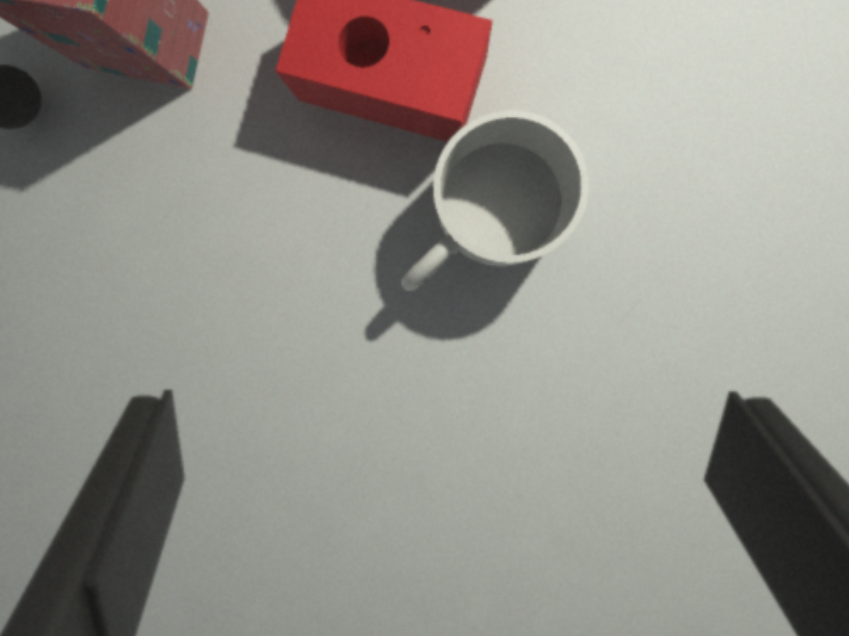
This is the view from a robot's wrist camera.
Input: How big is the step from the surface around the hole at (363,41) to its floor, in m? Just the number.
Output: 0.038
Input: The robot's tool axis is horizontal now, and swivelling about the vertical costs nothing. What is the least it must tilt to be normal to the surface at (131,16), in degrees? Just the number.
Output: 0
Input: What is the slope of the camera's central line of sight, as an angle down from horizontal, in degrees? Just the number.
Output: 87
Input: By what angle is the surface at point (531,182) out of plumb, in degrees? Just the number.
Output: 90
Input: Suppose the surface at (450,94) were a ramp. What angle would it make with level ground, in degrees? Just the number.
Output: 0
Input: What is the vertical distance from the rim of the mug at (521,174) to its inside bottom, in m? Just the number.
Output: 0.069
